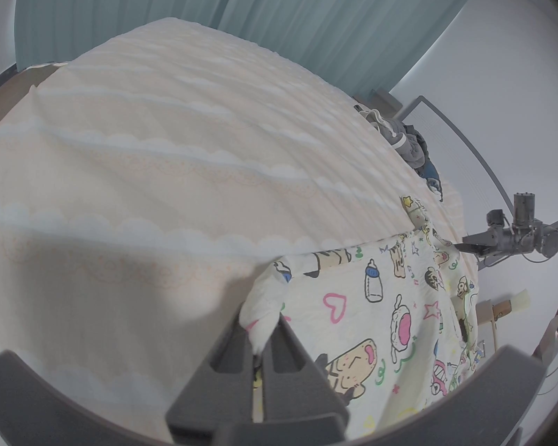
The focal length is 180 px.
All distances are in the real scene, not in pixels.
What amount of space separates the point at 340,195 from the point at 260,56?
0.583 metres

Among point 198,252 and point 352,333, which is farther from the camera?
point 352,333

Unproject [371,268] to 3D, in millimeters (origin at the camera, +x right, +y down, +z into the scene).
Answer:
(85, 42, 156)

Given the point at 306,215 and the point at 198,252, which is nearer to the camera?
the point at 198,252

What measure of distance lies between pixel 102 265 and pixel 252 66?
0.471 meters

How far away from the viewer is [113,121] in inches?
3.68

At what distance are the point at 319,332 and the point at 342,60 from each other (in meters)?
1.736

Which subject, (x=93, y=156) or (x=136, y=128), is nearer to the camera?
(x=93, y=156)

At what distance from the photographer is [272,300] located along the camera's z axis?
0.260 ft

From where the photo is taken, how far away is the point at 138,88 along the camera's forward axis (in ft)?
0.408

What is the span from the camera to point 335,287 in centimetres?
12.4

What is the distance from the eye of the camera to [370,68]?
1.205m

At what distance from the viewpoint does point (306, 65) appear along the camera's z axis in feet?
3.504

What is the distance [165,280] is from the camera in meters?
0.074

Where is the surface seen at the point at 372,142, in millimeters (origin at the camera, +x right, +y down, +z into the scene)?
(272, -224, 460)

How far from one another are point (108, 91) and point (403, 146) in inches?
31.48

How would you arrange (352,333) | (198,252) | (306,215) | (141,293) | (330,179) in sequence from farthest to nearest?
(330,179)
(306,215)
(352,333)
(198,252)
(141,293)

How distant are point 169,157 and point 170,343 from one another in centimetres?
11.6

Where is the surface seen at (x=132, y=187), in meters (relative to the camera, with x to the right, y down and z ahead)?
(-0.087, -0.020, 0.085)

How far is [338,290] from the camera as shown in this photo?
0.124 metres

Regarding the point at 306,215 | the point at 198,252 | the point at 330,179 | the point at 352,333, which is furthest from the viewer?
the point at 330,179

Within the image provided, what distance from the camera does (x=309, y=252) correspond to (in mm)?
131

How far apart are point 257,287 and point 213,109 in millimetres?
182
